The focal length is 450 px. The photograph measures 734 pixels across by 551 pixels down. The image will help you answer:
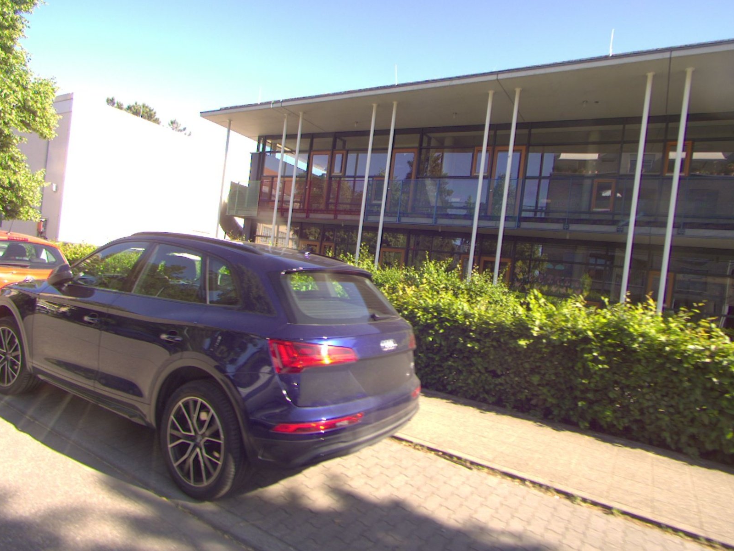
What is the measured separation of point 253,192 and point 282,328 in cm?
1651

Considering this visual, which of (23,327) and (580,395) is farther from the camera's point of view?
(580,395)

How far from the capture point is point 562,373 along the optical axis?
17.5 feet

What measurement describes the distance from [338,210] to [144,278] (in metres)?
12.7

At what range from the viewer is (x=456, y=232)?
1534 centimetres

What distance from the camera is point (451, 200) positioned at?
13711mm

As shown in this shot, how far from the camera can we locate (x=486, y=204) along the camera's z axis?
43.1 ft

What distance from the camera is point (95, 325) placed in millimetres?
3588

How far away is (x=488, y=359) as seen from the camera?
19.2 ft

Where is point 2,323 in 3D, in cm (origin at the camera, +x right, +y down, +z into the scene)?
(-347, 44, 440)

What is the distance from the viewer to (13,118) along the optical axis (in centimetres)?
1060

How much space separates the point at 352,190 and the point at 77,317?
1246 cm

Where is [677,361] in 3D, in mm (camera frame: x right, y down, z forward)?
(3347, 884, 4769)

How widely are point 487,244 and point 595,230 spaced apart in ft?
17.5

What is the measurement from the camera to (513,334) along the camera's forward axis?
580cm

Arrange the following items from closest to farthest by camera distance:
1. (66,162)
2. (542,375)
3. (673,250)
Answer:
(542,375)
(673,250)
(66,162)

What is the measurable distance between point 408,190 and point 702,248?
8341mm

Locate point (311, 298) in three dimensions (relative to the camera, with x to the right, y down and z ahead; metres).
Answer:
(-0.38, 0.15, 3.08)

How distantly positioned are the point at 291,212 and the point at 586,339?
12.7 m

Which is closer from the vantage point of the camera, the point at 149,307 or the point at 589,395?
the point at 149,307

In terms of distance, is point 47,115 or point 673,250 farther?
point 673,250

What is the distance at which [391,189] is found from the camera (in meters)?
14.9

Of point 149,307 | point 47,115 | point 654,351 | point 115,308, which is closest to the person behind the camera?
point 149,307
